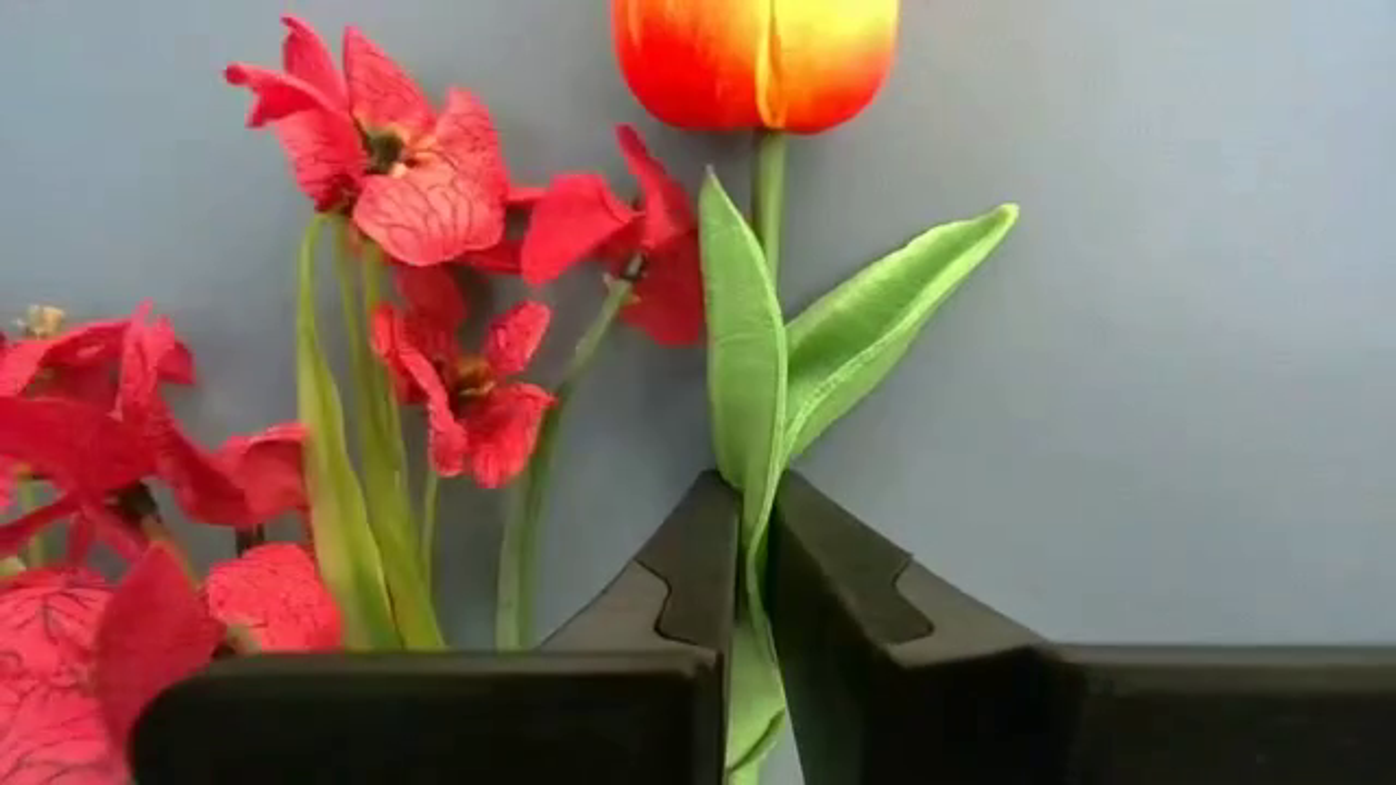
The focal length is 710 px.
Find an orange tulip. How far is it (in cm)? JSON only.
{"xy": [733, 64], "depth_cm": 8.4}
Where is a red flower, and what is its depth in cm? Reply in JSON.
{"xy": [389, 160], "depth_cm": 9.0}
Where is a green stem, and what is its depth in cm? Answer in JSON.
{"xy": [526, 515], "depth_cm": 10.9}
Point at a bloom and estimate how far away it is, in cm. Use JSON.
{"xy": [487, 411], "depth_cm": 9.9}
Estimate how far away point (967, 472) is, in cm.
11.3
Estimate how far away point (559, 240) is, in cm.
9.3
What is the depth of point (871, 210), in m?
0.109
